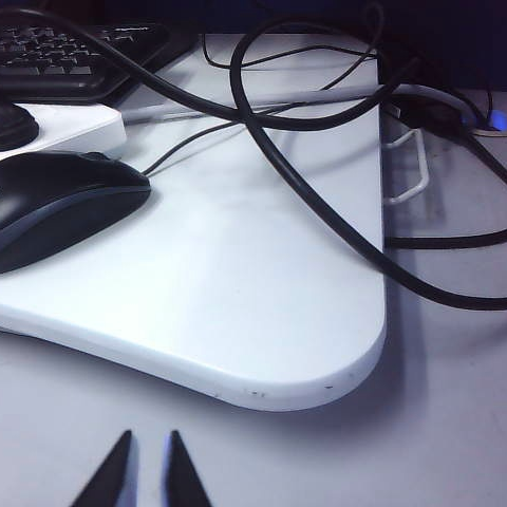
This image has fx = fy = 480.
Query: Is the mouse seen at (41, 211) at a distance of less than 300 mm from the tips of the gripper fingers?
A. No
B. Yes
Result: B
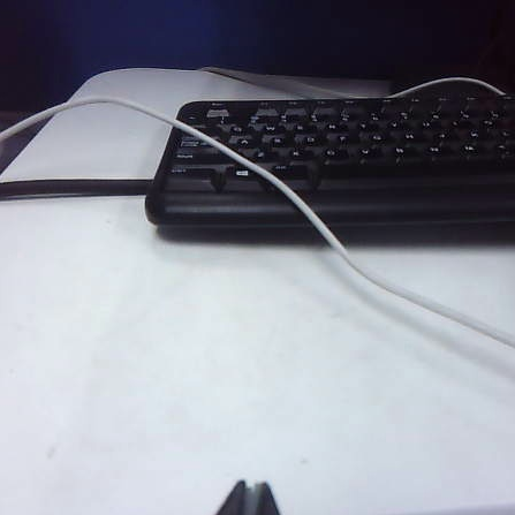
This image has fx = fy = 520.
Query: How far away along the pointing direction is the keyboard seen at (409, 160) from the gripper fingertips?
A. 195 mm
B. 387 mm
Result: A
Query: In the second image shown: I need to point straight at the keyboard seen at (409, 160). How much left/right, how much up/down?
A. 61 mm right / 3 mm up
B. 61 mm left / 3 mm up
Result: A
